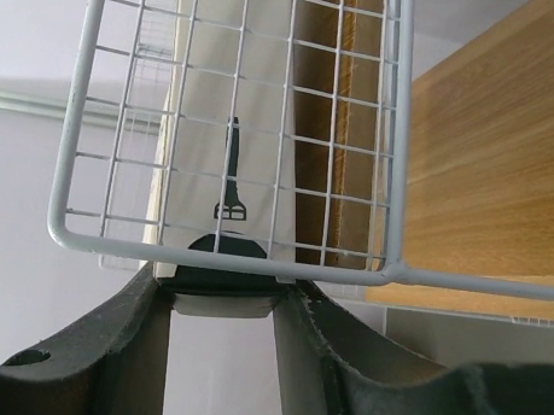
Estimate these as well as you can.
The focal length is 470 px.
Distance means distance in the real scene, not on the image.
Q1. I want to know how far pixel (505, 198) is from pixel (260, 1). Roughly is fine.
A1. 0.22 m

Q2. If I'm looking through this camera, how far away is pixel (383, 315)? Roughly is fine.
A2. 0.87 m

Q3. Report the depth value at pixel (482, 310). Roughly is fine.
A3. 0.30 m

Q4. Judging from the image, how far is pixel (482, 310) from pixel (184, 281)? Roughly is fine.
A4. 0.24 m

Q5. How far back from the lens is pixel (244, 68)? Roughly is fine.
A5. 0.12 m

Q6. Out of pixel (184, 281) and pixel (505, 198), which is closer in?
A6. pixel (184, 281)

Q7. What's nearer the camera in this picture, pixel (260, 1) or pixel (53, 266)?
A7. pixel (260, 1)

